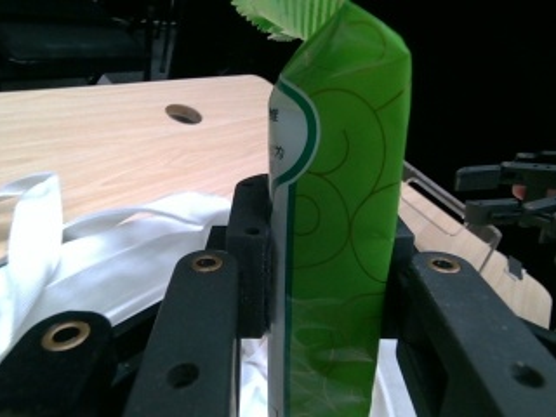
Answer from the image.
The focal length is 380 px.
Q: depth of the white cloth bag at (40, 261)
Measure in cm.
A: Approx. 18.0 centimetres.
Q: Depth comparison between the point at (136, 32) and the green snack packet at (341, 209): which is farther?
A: The point at (136, 32).
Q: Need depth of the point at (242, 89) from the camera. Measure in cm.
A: Approx. 64.3 centimetres.
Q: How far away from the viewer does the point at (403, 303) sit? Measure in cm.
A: Approx. 8.0 centimetres.
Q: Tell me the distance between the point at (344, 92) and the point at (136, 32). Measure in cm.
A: Approx. 129.7 centimetres.
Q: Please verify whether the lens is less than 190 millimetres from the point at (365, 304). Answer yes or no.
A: Yes.
